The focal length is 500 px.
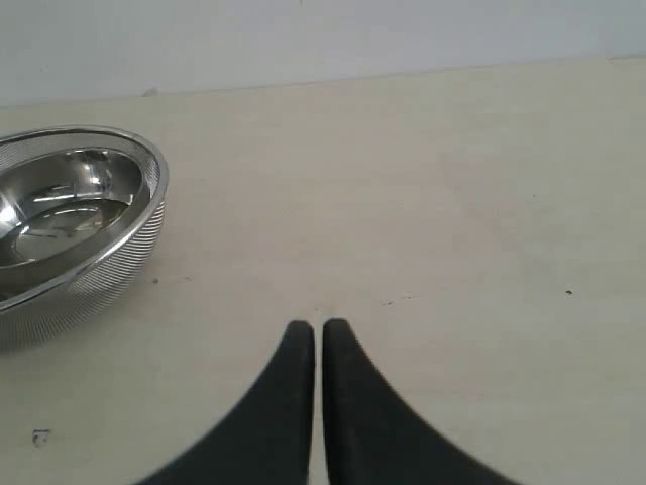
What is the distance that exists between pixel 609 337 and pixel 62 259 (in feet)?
1.06

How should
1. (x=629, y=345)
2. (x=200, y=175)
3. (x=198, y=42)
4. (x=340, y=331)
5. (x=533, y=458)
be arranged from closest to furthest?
(x=340, y=331) < (x=533, y=458) < (x=629, y=345) < (x=200, y=175) < (x=198, y=42)

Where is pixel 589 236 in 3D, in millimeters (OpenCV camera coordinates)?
(199, 12, 372)

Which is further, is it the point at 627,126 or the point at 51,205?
the point at 627,126

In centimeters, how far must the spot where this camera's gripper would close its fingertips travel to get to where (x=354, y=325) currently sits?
20.1

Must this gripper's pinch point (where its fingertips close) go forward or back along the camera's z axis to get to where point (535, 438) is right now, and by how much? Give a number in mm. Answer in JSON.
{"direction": "forward", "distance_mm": 131}

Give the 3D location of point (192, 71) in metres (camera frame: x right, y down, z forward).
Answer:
(-0.169, -0.196, 0.655)

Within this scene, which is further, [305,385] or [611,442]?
[611,442]

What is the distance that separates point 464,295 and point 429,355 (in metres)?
0.06

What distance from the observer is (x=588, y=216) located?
15.37 inches

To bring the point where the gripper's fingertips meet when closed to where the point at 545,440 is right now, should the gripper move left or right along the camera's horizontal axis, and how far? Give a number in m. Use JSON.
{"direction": "right", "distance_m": 0.112}

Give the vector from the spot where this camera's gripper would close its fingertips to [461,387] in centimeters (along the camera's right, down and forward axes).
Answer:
(7.8, 6.0, 15.7)

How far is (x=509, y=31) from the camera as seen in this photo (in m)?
0.63

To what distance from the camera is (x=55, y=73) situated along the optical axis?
25.68 inches

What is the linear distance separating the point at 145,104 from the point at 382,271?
0.44m

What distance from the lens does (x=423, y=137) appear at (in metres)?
0.52

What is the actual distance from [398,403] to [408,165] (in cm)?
40.7

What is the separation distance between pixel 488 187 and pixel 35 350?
1.193 ft

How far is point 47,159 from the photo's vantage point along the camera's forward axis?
0.41m

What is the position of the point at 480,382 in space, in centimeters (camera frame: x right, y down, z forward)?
(8.9, 9.0, 27.9)

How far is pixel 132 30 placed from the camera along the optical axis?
0.62m

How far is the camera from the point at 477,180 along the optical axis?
44.4 cm

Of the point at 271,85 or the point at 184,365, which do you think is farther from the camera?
the point at 271,85

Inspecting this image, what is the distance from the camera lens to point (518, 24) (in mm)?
626

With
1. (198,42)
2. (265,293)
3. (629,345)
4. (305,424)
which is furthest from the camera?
(198,42)

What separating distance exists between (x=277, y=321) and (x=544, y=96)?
43.2 cm

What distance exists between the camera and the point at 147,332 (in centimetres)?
32.5
